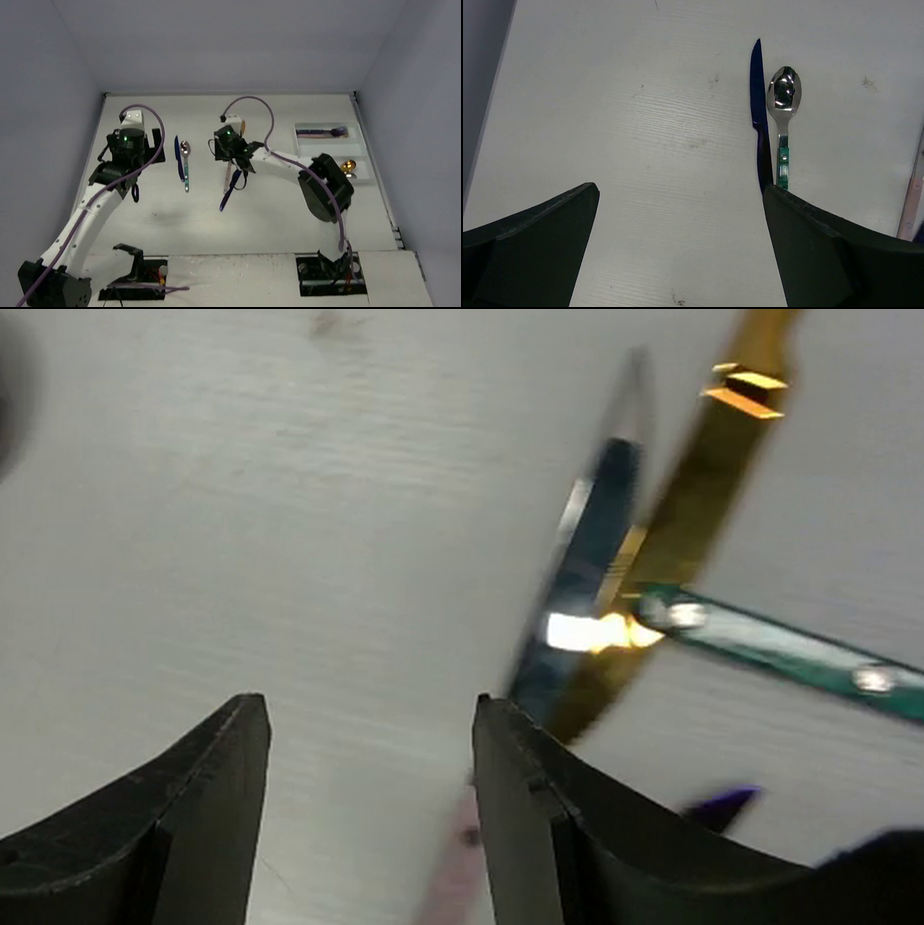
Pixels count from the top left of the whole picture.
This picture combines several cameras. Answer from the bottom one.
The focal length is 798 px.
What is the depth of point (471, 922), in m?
0.21
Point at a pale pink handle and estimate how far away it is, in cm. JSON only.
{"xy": [585, 566], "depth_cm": 21.1}
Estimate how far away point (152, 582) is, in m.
0.23
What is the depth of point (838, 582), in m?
0.20
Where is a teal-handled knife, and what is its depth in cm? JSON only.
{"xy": [818, 657], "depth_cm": 20.1}
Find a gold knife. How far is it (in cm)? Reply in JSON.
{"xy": [757, 384], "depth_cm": 20.6}
